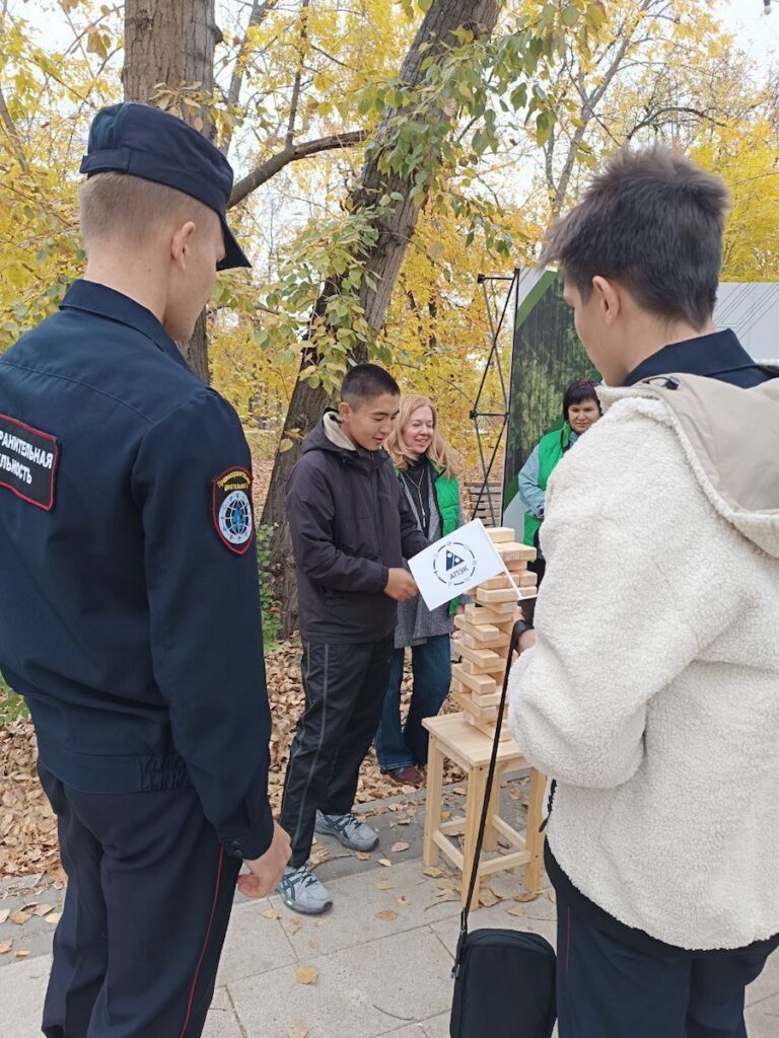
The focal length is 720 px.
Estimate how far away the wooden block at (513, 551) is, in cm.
273.4
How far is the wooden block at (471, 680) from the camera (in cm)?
294.3
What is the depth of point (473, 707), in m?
2.961
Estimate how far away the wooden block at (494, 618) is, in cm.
290.2
